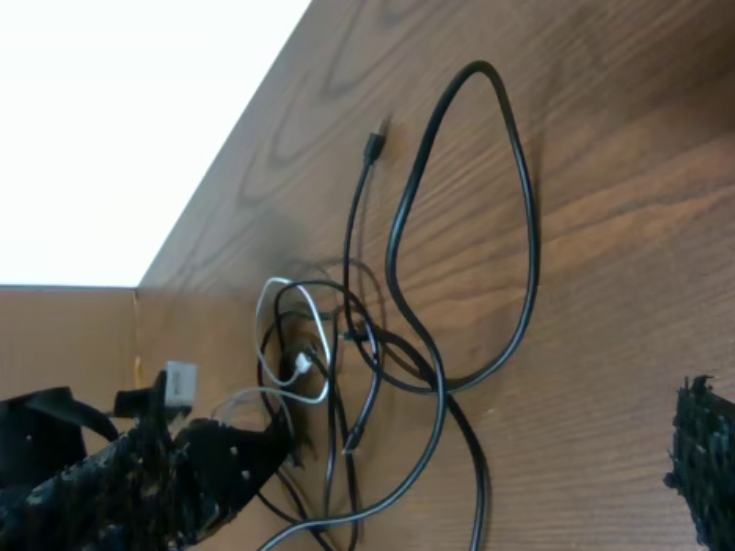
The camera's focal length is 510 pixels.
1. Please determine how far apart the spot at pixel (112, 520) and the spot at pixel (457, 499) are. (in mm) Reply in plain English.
distance from the spot at pixel (112, 520) to the spot at pixel (457, 499) is roughly 255 mm
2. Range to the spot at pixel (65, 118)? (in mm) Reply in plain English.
The spot at pixel (65, 118) appears at a camera distance of 568 mm.
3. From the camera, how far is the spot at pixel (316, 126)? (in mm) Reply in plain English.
The camera sees the spot at pixel (316, 126) at a depth of 460 mm.
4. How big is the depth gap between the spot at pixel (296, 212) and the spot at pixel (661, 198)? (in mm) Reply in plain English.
In this image, the spot at pixel (296, 212) is behind the spot at pixel (661, 198) by roughly 274 mm.
